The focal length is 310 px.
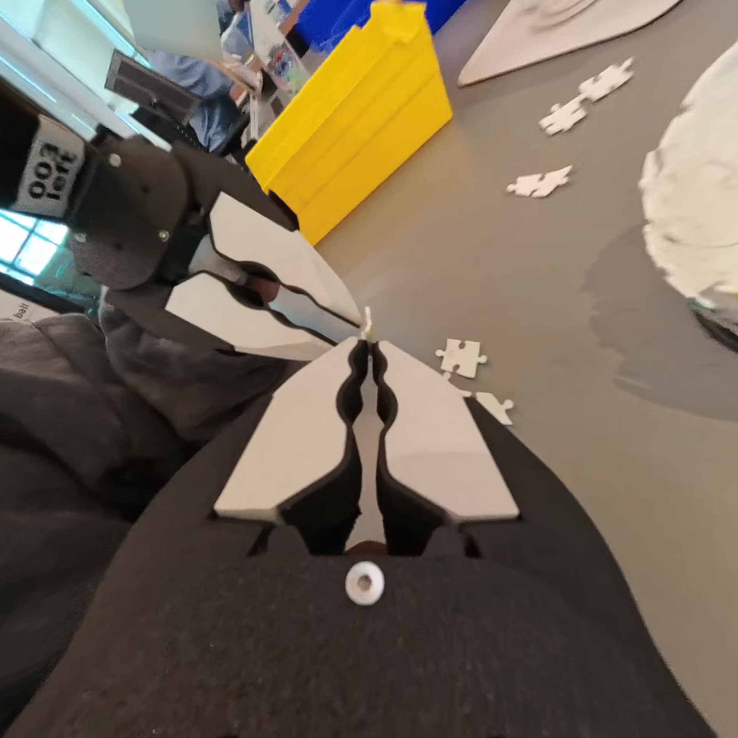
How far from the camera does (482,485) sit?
69mm

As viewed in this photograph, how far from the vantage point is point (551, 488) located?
69mm

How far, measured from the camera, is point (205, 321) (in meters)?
0.16

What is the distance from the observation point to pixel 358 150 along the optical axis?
0.37 meters

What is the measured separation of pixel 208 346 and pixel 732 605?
24.3 centimetres

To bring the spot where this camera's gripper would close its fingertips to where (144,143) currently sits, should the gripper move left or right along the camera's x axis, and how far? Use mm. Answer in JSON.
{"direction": "left", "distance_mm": 106}

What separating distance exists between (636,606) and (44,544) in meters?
0.35

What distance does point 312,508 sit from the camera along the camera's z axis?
0.217 ft

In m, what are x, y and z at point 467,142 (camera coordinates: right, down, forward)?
(0.108, -0.247, 0.339)

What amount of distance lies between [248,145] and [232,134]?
21.1cm

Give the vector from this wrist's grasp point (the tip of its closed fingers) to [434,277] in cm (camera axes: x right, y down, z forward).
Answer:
(6.1, -7.3, 13.9)

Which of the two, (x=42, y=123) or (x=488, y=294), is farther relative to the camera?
(x=488, y=294)

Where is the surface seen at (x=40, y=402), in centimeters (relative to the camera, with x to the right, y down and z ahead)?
(-28.0, 2.9, 26.4)

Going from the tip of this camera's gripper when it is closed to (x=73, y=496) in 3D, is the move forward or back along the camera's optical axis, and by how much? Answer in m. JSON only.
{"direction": "forward", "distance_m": 0.126}

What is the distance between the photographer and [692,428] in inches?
5.59

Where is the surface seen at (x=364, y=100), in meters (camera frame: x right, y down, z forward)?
(-0.004, -0.289, 0.333)

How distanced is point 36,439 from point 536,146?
497mm

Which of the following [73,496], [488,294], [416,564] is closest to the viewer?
[416,564]

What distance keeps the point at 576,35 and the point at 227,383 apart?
0.47 m

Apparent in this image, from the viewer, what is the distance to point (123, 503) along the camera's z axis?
30.3 centimetres

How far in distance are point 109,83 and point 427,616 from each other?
2.07m

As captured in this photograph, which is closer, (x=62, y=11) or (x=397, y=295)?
(x=397, y=295)

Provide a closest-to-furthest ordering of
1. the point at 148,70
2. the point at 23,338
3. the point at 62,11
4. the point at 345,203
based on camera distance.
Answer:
the point at 23,338
the point at 345,203
the point at 148,70
the point at 62,11

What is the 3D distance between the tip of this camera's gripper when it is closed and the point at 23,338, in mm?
363

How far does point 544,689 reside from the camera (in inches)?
1.56

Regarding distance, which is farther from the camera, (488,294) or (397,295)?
(397,295)

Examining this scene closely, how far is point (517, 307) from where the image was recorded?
0.22m
